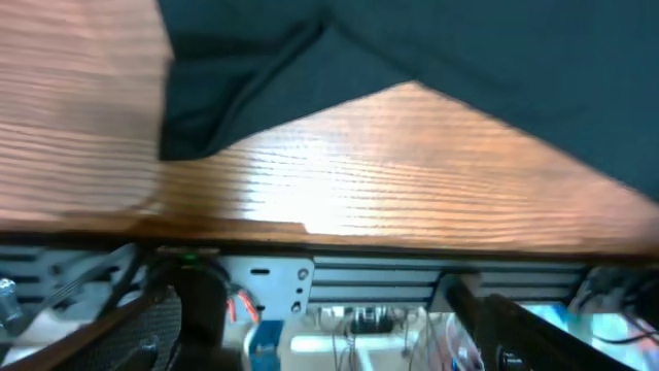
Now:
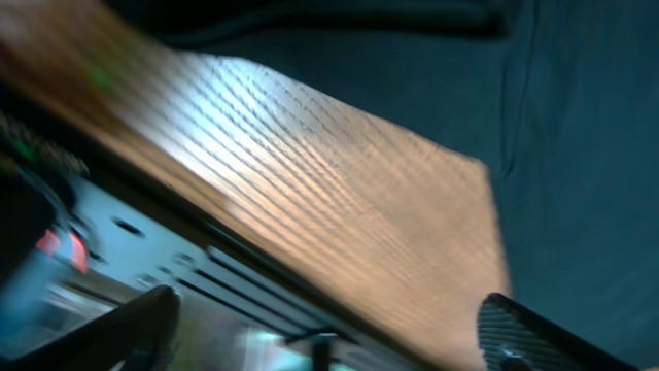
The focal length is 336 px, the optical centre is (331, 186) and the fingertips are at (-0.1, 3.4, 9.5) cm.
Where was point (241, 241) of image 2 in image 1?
[332, 246]
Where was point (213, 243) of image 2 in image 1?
[315, 254]
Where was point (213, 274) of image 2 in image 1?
[328, 278]
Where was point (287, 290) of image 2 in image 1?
[391, 258]
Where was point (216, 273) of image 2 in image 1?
[330, 275]
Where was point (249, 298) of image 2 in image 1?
[369, 283]
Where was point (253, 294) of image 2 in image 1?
[367, 277]
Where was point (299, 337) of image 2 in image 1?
[431, 297]
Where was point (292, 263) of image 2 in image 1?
[377, 240]
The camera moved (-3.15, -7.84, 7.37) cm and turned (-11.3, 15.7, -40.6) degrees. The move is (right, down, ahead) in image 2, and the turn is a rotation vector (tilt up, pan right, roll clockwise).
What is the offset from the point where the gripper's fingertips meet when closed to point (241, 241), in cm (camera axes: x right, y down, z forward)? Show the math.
Same point in image 1: (332, 246)
Lens distortion: small
Corrected for the turn = (332, 246) rotated by (11.3, -15.7, 40.6) degrees = (227, 139)
Disparity in y = 139 - 241 = -102 px
Pixels from centre = 139 - 186 = -47 px
Depth = (focal length * move down - pixels from centre * move ahead) / disparity = (336 * (-7.84) - (-47) * 7.37) / (-102) = (-2634.24 - (-346.39)) / (-102) = -2287.85 / (-102) = 22.4 cm
Right of the camera = (x - centre x) * depth / focal length = (241 - 331) * 22.4 / 336 = -6.0 cm
Down from the camera = (y - centre y) * depth / focal length = (241 - 186) * 22.4 / 336 = 3.7 cm
From the fingertips = (right, down, depth) - fingertips = (-6.0, 3.7, 22.4) - (-0.1, 3.4, 9.5) = (-5.9, 0.3, 12.9) cm
If I closed now, would that point be between the fingertips? no
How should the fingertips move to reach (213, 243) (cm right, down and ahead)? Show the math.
Same point in image 1: (315, 254)
Lens distortion: small
Corrected for the turn = (315, 254) rotated by (11.3, -15.7, 40.6) degrees = (207, 133)
Disparity in y = 133 - 243 = -110 px
Pixels from centre = 133 - 186 = -53 px
Depth = (focal length * move down - pixels from centre * move ahead) / disparity = (336 * (-7.84) - (-53) * 7.37) / (-110) = (-2634.24 - (-390.61)) / (-110) = -2243.63 / (-110) = 20.4 cm
Right of the camera = (x - centre x) * depth / focal length = (213 - 331) * 20.4 / 336 = -7.2 cm
Down from the camera = (y - centre y) * depth / focal length = (243 - 186) * 20.4 / 336 = 3.5 cm
From the fingertips = (right, down, depth) - fingertips = (-7.2, 3.5, 20.4) - (-0.1, 3.4, 9.5) = (-7.1, 0.1, 10.9) cm
If I closed now, would that point be between the fingertips? no
